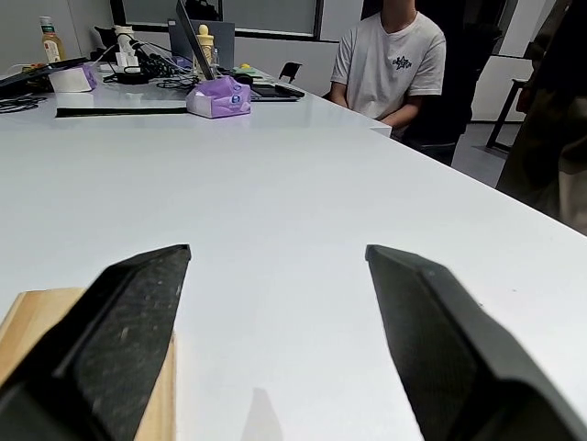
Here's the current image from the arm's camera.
Let me know the depth of the spot at pixel (419, 426). Roughly is fine.
=> Roughly 7 cm
Camera distance of the spot at pixel (140, 56)? Roughly is fine.
=> Roughly 101 cm
Distance of the spot at pixel (219, 419) from the lens? Roughly is fine.
=> Roughly 13 cm
what is distance between the spot at pixel (419, 426) and the spot at pixel (441, 199)
Roughly is fine.
=> Roughly 32 cm
